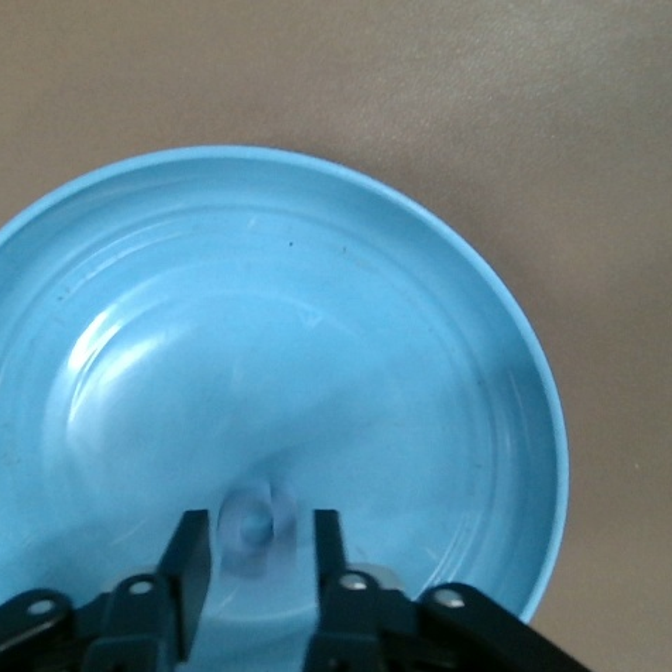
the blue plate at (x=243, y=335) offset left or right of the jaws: Left by 0.6 centimeters
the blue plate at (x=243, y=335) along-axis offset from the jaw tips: 2.0 centimeters
